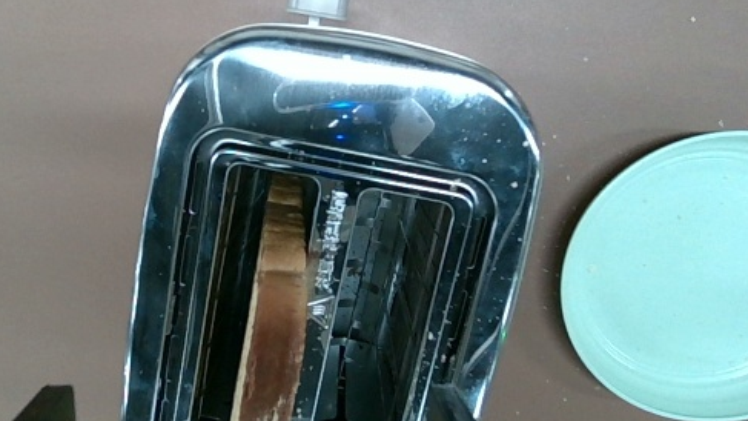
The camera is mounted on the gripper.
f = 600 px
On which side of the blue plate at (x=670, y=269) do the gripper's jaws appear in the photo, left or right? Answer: left
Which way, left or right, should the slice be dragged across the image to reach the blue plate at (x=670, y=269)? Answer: right
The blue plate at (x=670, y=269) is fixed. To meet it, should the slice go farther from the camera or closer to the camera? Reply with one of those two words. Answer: farther
